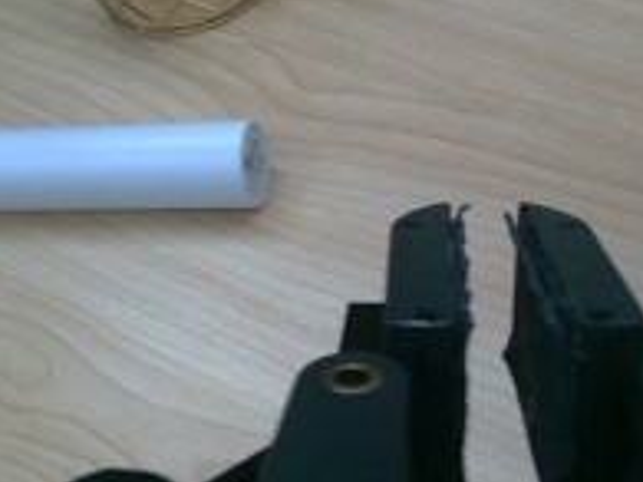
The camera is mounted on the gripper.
measured depth of point [321, 54] - 25.4 centimetres
point [281, 226] observed depth - 21.5 centimetres
straight-line distance point [229, 457] to point [387, 143] - 10.4 centimetres
lens-to-point [229, 457] distance - 17.8 centimetres
